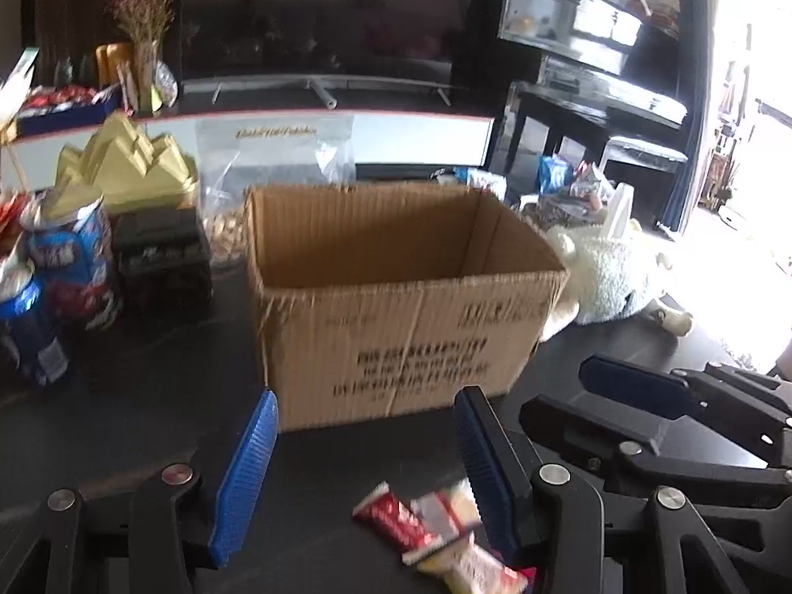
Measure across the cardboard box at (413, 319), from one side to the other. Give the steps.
Physical size: about 20.4 cm
Opposite edges: (395, 184), (425, 408)
Apparent size = sqrt((425 - 395)^2 + (408 - 184)^2) = 226 px
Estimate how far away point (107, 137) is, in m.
0.402
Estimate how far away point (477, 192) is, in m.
0.398
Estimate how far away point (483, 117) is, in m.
1.503
